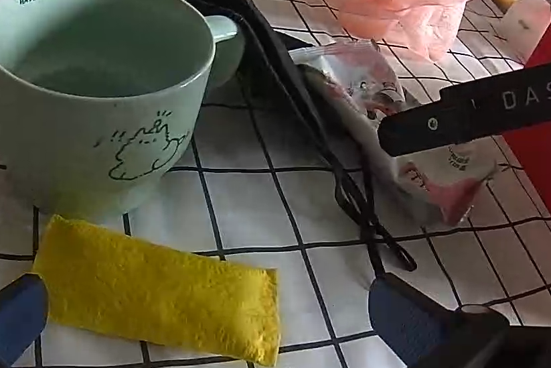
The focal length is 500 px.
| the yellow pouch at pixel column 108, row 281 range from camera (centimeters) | 16.9 |
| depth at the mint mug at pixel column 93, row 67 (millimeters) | 218 |
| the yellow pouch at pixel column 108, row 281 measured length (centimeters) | 9.2 |
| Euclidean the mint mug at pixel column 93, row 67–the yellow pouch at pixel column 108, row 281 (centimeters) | 9.8 |
